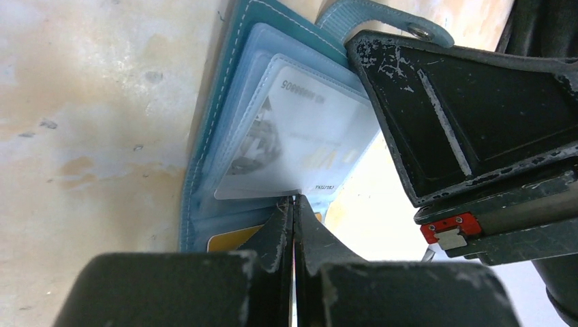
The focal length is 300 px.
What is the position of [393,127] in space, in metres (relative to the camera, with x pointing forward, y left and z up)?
(0.125, -0.042, 0.015)

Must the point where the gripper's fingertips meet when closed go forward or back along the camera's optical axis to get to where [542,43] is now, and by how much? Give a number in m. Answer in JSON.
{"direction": "forward", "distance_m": 0.171}

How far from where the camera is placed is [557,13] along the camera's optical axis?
11.74 inches

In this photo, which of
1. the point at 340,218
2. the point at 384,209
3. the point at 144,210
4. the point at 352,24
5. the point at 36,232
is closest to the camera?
the point at 36,232

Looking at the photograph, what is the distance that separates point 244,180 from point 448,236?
3.05 inches

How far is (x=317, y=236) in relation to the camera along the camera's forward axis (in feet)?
0.306

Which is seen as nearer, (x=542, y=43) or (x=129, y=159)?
(x=129, y=159)

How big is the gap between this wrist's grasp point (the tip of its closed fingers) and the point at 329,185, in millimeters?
25

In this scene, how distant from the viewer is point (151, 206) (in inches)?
3.91

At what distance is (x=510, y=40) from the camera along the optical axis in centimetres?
34.1

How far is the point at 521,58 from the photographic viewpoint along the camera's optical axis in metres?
0.094

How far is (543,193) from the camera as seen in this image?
0.280ft

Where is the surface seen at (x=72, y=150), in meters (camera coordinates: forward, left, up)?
(0.076, 0.058, 0.004)

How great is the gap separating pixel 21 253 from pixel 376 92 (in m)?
0.132

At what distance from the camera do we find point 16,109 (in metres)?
0.066

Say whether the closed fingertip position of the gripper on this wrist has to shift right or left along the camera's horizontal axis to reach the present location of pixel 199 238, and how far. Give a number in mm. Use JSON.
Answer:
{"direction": "left", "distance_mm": 37}

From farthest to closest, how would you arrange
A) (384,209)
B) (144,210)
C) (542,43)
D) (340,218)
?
(542,43), (384,209), (340,218), (144,210)

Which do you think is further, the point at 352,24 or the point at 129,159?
the point at 352,24

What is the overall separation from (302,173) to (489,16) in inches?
10.89

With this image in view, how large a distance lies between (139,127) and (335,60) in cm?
8.3

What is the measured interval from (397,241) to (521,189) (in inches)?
11.53

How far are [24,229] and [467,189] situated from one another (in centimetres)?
13.6

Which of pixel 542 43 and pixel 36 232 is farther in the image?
pixel 542 43

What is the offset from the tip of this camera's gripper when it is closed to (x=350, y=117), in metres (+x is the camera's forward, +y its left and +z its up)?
(-0.006, -0.028, 0.042)

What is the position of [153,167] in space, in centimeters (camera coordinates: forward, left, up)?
(9.5, 4.5, -0.1)

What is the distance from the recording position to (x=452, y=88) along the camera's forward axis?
111 mm

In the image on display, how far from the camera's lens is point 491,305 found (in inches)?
1.19
